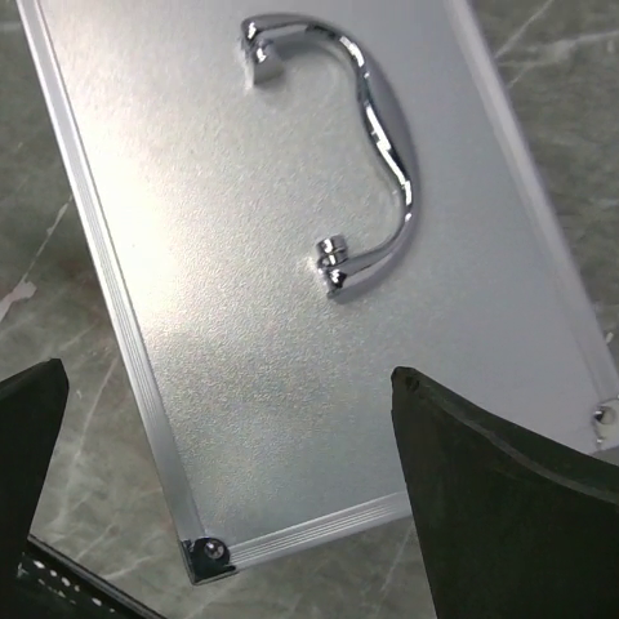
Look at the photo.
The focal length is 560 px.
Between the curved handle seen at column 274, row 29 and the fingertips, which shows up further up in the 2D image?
The curved handle seen at column 274, row 29.
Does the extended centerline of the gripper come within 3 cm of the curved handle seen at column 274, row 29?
No.
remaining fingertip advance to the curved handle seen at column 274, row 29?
11.5 cm.
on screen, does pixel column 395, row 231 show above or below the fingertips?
Above.
